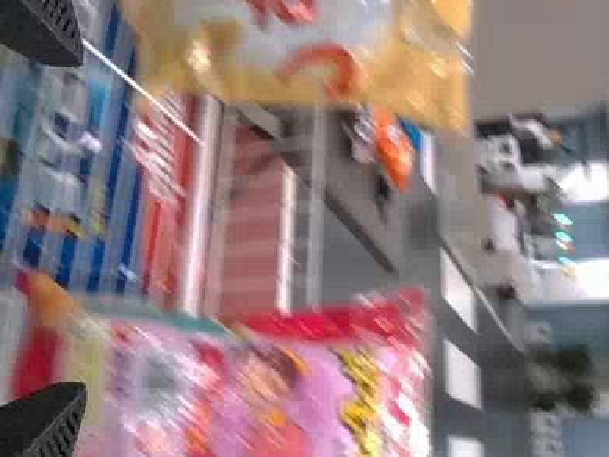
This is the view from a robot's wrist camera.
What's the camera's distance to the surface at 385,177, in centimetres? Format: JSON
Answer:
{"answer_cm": 156.4}
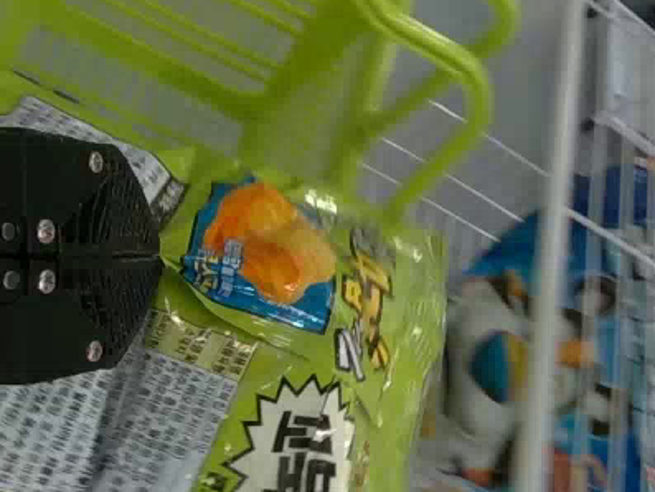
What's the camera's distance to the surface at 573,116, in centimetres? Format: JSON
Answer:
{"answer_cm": 34.7}
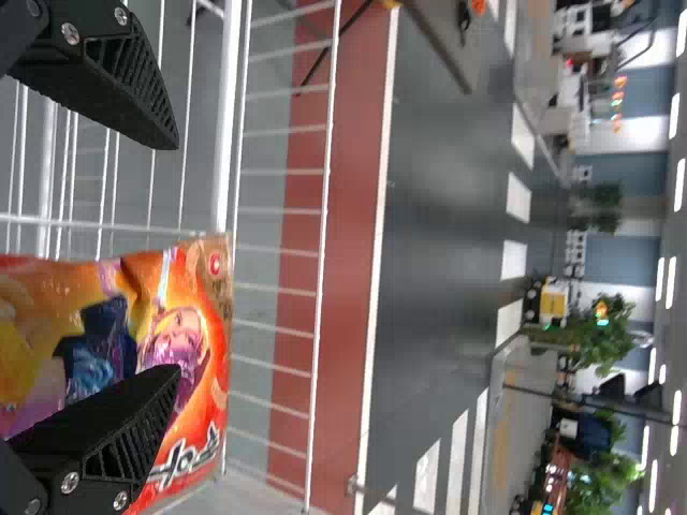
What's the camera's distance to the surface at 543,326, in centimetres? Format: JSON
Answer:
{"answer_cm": 593.1}
